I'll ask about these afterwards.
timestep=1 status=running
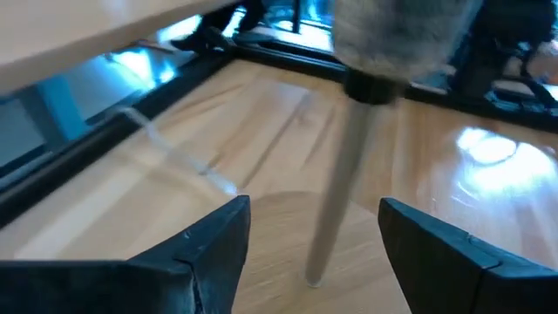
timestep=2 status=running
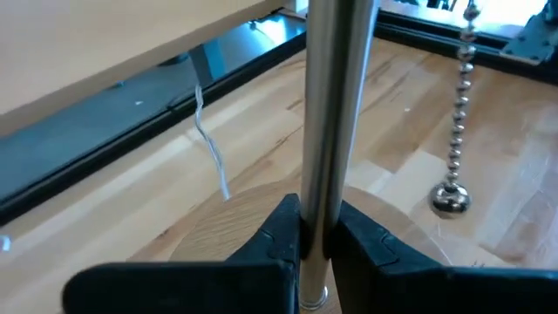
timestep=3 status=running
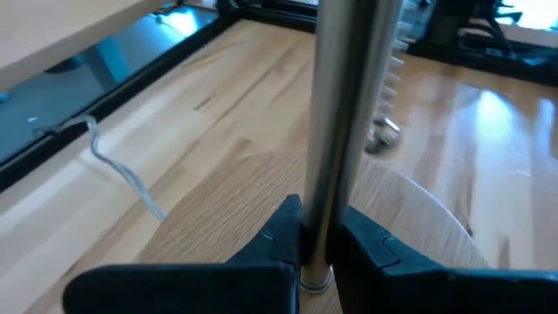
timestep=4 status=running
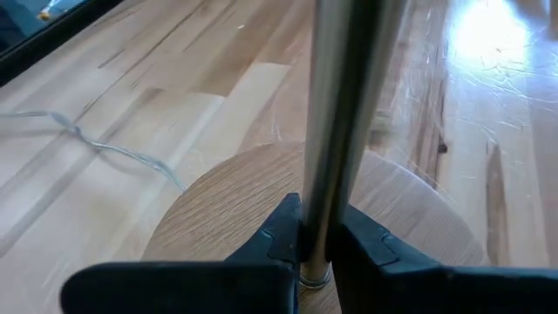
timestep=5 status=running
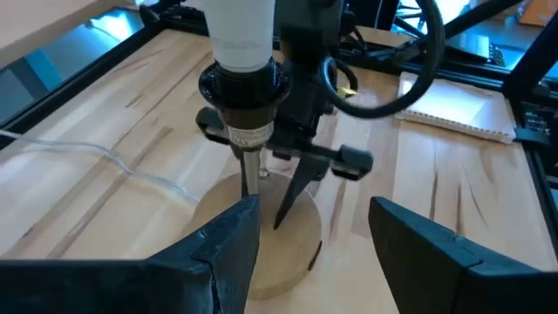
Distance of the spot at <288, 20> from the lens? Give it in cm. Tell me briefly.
23.8 cm.
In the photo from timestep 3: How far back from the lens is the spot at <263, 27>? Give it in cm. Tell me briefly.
Looks like 55.6 cm.
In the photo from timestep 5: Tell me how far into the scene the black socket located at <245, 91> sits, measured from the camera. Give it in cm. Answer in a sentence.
It's about 18.6 cm away.
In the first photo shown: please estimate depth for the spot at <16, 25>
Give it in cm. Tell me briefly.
Roughly 34.7 cm.
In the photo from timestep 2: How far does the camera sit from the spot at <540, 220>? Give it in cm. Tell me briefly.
26.4 cm from the camera.
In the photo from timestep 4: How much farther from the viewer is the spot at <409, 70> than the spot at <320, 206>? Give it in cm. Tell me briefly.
15.6 cm more distance.
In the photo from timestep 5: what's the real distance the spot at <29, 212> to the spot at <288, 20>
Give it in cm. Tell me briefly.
37.1 cm or so.
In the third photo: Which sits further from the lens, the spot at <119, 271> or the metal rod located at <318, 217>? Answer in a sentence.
I'd go with the metal rod located at <318, 217>.
